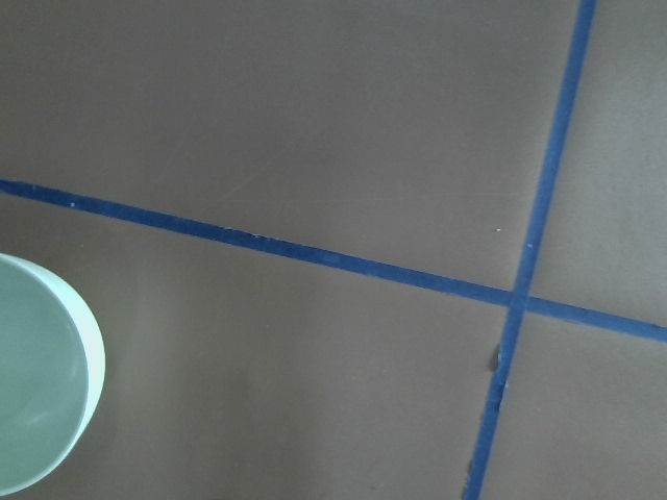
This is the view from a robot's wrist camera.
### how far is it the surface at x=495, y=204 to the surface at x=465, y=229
2.4 centimeters.

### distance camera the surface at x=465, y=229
30.0 centimeters.

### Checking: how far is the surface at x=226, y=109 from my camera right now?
30.1 centimeters.

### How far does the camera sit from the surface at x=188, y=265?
30.6 centimeters.

